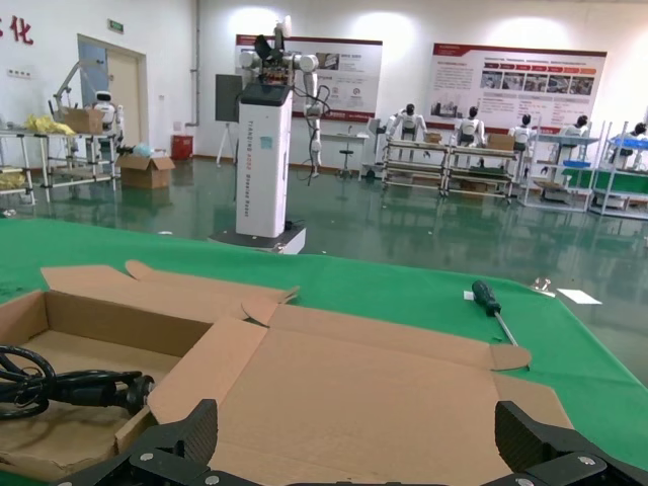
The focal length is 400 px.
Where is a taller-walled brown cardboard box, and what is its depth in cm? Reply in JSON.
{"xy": [145, 172], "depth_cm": 518.3}
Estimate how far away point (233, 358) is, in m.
0.398
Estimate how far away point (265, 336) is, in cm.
47.1
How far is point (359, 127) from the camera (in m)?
6.447
